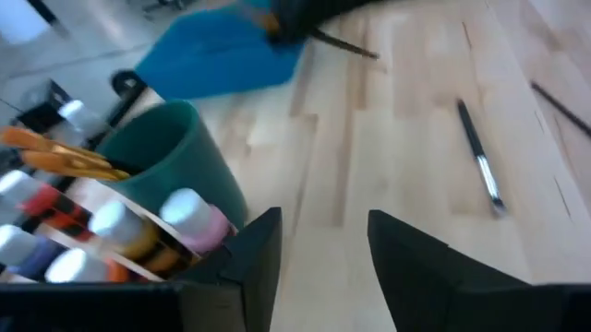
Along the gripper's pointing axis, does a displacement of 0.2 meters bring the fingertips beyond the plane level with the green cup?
yes

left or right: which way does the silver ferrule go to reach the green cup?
left

